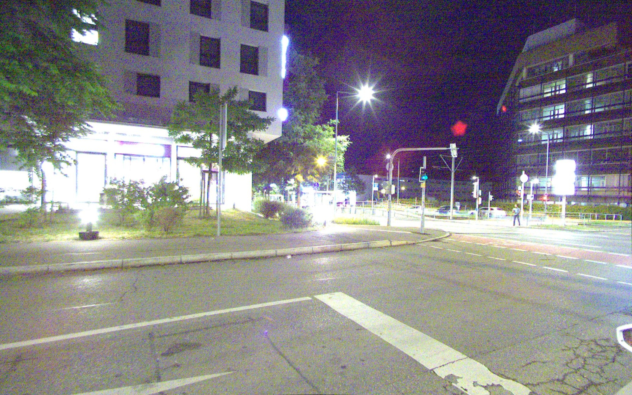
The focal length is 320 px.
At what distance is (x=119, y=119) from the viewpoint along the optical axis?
1582 cm

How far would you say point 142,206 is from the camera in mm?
11843

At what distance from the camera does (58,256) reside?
611cm

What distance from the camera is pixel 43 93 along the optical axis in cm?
953

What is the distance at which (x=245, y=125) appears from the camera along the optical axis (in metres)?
14.6

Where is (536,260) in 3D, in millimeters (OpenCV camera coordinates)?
(5449, 1457, 8121)

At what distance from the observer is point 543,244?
11.5 metres

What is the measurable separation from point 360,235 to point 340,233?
26.3 inches

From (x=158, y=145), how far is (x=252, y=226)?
35.9ft

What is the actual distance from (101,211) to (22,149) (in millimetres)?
5815

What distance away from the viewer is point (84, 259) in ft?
19.7

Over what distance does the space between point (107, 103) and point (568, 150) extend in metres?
63.2

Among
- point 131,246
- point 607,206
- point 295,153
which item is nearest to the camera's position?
point 131,246

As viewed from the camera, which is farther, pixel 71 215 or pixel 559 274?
pixel 71 215

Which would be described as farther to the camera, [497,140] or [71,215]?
[497,140]

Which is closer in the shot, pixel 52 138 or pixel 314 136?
pixel 52 138

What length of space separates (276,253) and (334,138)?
21582 mm

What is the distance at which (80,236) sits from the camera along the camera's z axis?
7854 millimetres

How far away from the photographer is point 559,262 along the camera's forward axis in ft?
26.2

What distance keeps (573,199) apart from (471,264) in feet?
171

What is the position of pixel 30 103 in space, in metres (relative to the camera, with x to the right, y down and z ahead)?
(-7.92, -2.55, 8.90)

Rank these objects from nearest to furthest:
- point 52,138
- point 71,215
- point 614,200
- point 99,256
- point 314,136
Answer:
point 99,256
point 52,138
point 71,215
point 314,136
point 614,200

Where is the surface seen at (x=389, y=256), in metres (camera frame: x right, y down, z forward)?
(1.77, 1.35, 8.03)
